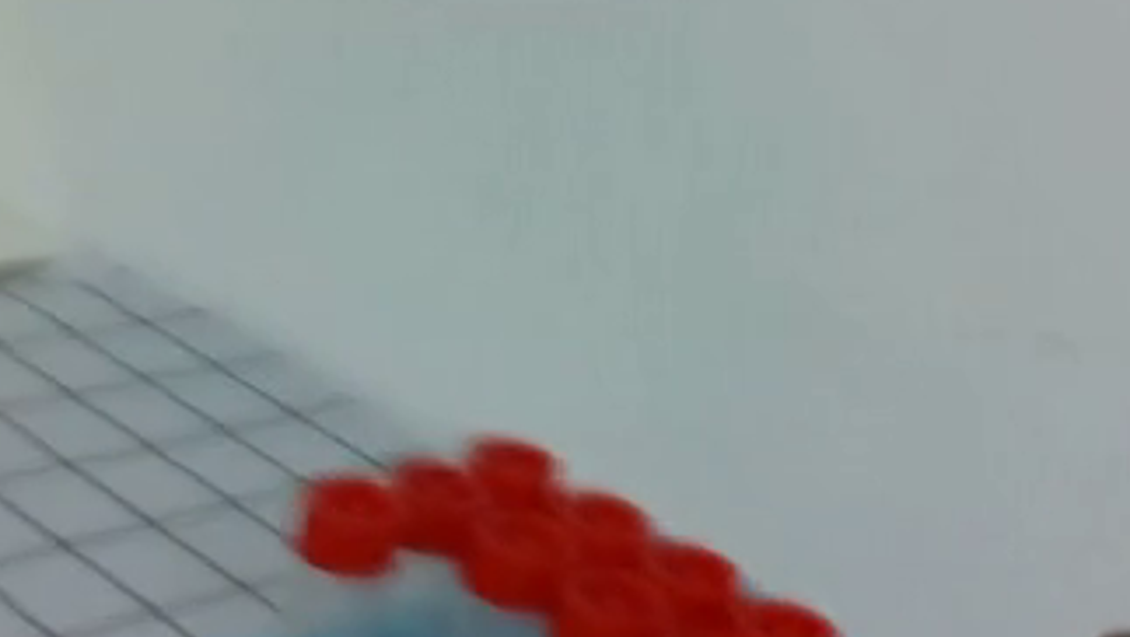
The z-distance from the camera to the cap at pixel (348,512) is 48.7 centimetres.
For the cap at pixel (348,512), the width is 2.4 centimetres.
